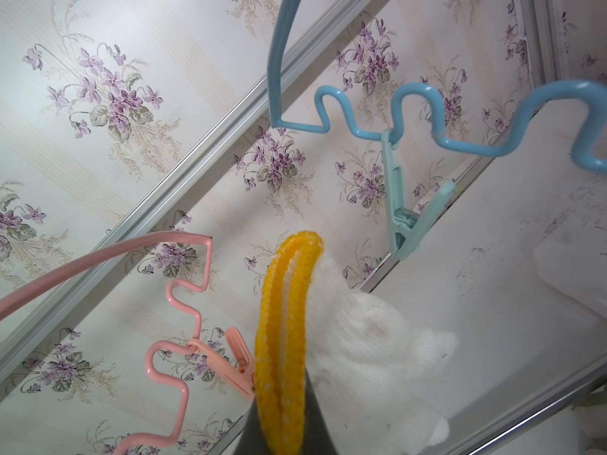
In this image, the surface at (90, 349) is behind the surface at (36, 35) by roughly 10.2 cm.
The segment joining the surface at (224, 258) and the surface at (90, 349) has a length of 23.3 cm.
Along the camera's viewing axis, the surface at (195, 302) is 42.7 cm out.
The distance from the surface at (36, 35) to the surface at (115, 278) is 29.1 cm.
The 3D distance between the surface at (195, 302) and the surface at (479, 411) comes to 41.4 cm.
In this image, the depth of the surface at (224, 258) is roughly 43.1 cm.
Measured from the camera, the surface at (479, 411) is 31.5 cm away.
For the surface at (115, 278) versus the surface at (586, 69), closer to the camera is the surface at (115, 278).
